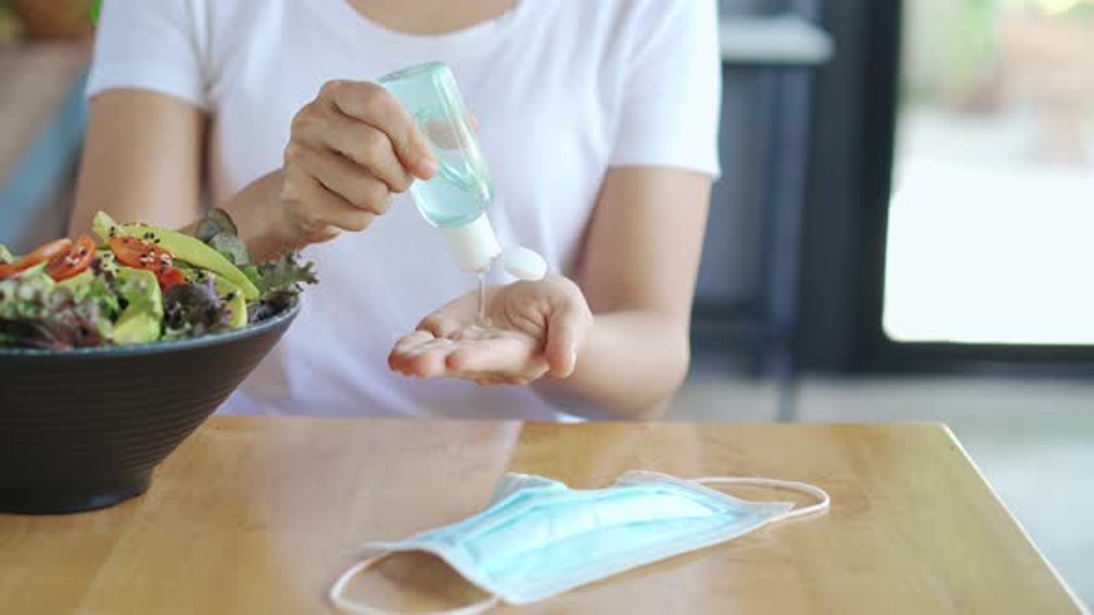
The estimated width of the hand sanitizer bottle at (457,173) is 40 millimeters.
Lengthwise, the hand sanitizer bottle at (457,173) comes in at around 116 millimeters.
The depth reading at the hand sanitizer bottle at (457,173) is 1137 millimeters.
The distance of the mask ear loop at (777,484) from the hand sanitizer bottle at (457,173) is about 223 millimeters.
